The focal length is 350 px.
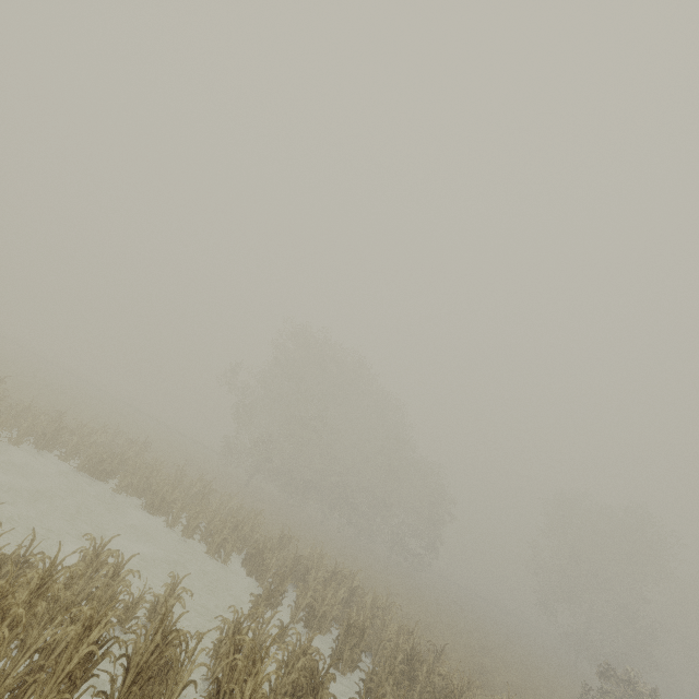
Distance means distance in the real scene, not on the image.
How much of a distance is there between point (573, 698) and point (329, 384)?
27.7 metres

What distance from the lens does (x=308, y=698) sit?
7367 mm

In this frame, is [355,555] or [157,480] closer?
[157,480]

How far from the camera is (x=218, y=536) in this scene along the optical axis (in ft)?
48.8

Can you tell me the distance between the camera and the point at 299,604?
42.3ft

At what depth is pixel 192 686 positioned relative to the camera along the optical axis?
8.18 m

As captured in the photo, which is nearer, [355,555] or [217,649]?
[217,649]

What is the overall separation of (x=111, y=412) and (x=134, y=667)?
34705 mm

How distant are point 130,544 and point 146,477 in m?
4.19

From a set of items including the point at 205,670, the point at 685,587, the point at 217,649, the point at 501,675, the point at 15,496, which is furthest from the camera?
the point at 685,587

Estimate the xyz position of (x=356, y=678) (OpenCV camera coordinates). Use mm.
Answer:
(239, 11078, 11758)

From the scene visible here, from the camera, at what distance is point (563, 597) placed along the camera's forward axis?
34281 millimetres

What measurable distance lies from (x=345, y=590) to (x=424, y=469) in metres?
25.4

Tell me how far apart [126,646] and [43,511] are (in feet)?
32.5

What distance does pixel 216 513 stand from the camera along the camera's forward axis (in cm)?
1734

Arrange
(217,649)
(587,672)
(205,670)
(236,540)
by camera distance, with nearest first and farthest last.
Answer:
(217,649) → (205,670) → (236,540) → (587,672)

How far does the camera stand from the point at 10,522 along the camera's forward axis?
10.5 metres

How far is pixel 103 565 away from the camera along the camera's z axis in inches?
312

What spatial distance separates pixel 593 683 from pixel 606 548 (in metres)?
12.1

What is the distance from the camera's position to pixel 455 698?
361 inches
